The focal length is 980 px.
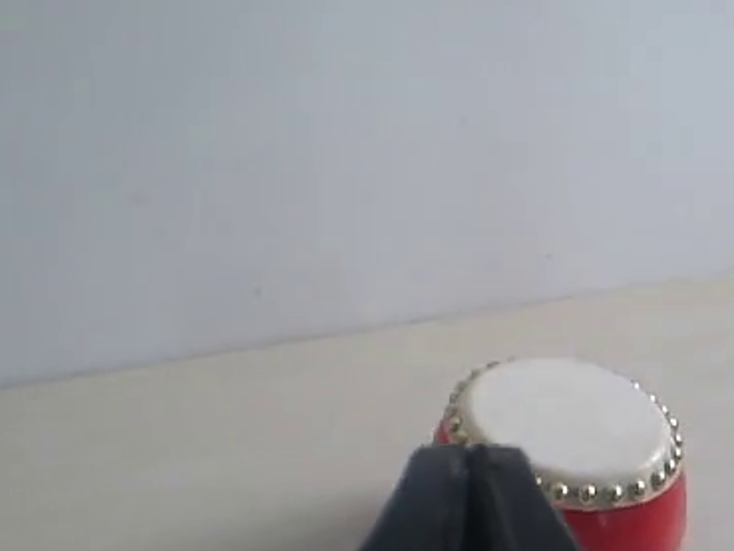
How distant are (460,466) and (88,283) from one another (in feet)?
1.97

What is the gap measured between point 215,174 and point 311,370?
0.16 meters

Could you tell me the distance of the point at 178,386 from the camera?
2.263 ft

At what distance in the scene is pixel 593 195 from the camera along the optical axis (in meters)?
0.79

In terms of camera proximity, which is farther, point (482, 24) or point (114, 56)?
point (482, 24)

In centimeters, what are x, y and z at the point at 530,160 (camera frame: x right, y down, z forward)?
(12.7, -9.0, 75.3)

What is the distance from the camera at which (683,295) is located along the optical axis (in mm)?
849

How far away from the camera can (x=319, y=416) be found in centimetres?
66.3

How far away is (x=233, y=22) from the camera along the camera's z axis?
62.3cm

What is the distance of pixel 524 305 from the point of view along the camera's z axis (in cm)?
82.0

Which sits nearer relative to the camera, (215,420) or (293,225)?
(215,420)

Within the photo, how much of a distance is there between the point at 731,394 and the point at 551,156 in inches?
8.94

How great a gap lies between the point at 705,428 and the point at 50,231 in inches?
17.93

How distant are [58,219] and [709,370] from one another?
0.48 meters

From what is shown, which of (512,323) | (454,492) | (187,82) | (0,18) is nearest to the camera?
(454,492)

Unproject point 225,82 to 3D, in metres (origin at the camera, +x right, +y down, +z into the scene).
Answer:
(-0.090, -0.124, 0.641)

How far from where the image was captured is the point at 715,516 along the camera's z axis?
585mm

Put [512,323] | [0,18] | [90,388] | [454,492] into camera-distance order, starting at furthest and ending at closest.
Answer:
[512,323] > [90,388] > [0,18] > [454,492]

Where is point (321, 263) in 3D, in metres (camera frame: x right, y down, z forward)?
(-0.033, -0.009, 0.732)

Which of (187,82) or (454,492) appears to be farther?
(187,82)

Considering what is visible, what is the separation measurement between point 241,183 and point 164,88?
84 mm

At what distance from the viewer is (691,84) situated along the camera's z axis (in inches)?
30.49

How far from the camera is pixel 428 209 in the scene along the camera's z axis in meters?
0.74
